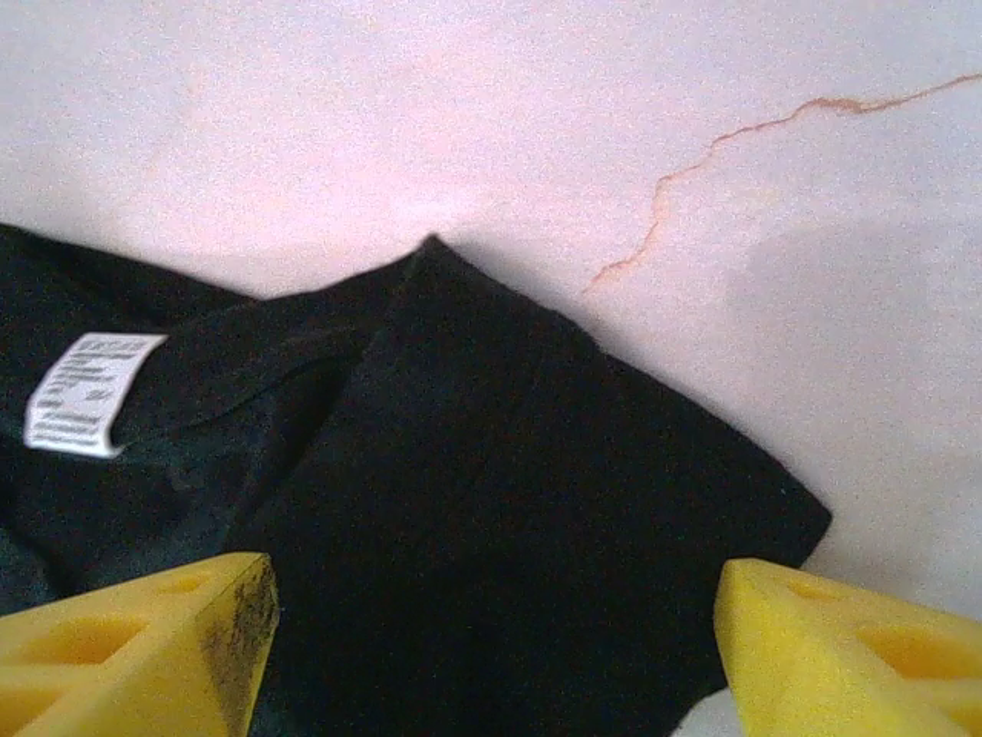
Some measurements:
If a left-to-right scan line sweeps across the photo, does it pass the gripper before or after the faint reddish crack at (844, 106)? Before
Pushed sideways the long way to the frame's border, which border does the faint reddish crack hit, right or left? Left
